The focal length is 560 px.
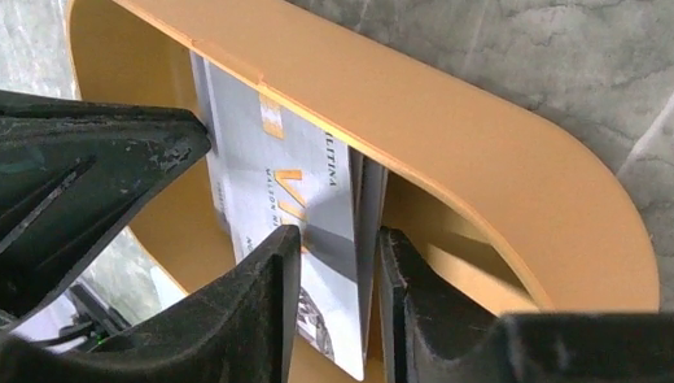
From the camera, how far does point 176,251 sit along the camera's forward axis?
0.21m

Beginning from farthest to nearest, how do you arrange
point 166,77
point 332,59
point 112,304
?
point 112,304
point 166,77
point 332,59

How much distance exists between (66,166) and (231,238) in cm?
6.4

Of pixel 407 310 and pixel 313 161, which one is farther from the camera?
pixel 313 161

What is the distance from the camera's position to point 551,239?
88mm

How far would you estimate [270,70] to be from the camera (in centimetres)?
11.5

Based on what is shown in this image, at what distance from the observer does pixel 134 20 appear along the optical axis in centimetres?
19.1

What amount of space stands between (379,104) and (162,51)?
0.411 ft

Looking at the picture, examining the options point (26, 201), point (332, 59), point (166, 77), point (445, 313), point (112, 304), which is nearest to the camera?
point (445, 313)

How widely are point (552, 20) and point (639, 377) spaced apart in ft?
0.30

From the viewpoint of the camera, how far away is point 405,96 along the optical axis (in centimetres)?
11.1

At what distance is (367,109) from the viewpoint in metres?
0.10

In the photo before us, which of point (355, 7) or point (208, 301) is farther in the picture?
point (355, 7)

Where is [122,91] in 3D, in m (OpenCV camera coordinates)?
(-0.078, -0.037, 0.208)

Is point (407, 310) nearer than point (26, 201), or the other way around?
point (407, 310)

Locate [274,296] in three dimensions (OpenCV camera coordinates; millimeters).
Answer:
(-12, 21, 114)

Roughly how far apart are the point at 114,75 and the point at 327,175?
0.11m

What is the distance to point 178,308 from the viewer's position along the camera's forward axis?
0.297 feet

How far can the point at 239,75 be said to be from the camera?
4.59 inches

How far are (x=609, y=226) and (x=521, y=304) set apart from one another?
0.04 meters

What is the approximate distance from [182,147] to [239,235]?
35 millimetres

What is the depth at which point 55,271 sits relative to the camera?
0.18 m

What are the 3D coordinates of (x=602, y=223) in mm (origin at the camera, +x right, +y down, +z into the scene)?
(47, 6, 98)
